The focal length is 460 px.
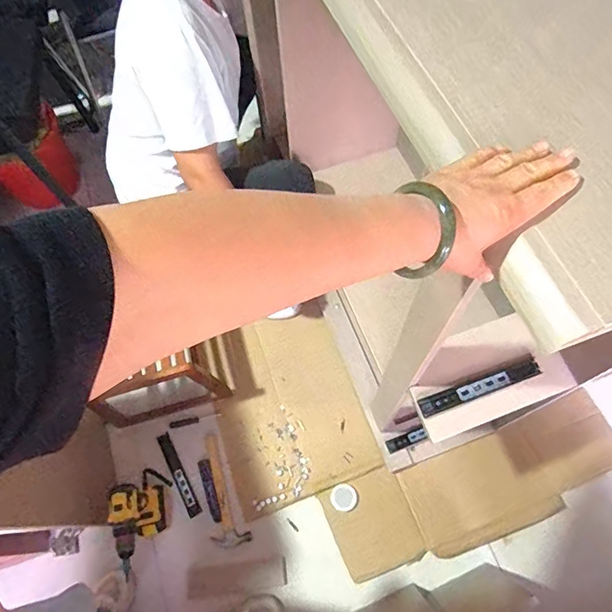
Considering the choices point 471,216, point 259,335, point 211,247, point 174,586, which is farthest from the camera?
point 259,335

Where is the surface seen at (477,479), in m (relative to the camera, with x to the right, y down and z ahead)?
(0.461, 0.465, 1.233)

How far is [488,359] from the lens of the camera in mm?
836

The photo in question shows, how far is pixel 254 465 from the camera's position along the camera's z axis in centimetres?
124.6

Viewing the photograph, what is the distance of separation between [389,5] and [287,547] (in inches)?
52.21

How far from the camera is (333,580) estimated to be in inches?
45.62

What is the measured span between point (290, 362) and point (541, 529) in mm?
792

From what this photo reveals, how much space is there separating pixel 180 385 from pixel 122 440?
0.217 meters

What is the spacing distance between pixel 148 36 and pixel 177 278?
94.1 centimetres

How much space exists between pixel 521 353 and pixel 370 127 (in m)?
0.611

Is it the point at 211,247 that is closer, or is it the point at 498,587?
the point at 211,247

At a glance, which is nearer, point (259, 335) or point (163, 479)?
point (163, 479)

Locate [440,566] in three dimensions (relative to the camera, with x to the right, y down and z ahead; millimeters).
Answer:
(335, 647, 1143)

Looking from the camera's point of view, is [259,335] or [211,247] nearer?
[211,247]

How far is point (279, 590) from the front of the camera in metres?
1.150

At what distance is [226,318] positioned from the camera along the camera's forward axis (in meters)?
0.244

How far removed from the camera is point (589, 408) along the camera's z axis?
1281mm

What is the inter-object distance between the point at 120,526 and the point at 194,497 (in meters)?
0.268

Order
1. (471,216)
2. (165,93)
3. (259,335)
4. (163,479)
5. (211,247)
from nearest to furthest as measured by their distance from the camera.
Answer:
(211,247), (471,216), (165,93), (163,479), (259,335)

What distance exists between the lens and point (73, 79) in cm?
177.1

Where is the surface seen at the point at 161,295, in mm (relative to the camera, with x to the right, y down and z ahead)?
(-63, -5, 202)

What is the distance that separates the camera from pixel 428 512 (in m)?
1.201

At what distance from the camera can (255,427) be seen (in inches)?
51.19
